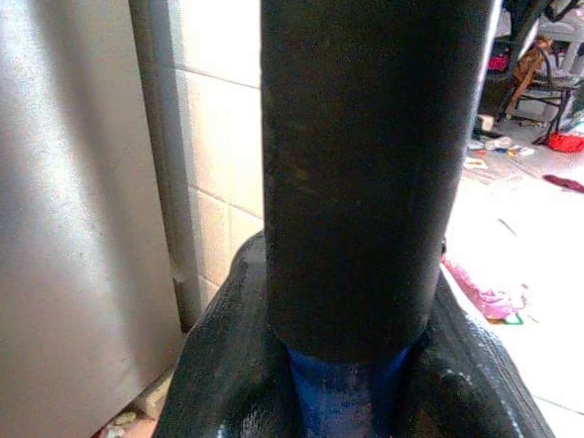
Give the depth of the spot at pixel (x=267, y=301) relative to the camera. [centimetres] Number only. -> 6.6
Measure how much further back the spot at pixel (x=179, y=206) is relative to the spot at pixel (x=86, y=44). [centimetres] Number only. -> 28.9
Along the viewing direction, how far away is the spot at pixel (x=31, y=25), in centimetres? Number only. -> 49.5
I need to know which is nearer the camera, the spot at pixel (x=458, y=341) or the spot at pixel (x=230, y=192). -> spot at pixel (x=458, y=341)
What's the camera's distance to the spot at pixel (x=182, y=186), in centimetres? Number only. -> 82.8
what is distance between the spot at pixel (x=230, y=192) and the spot at pixel (x=86, y=44)
[centimetres] Number only. -> 32.2
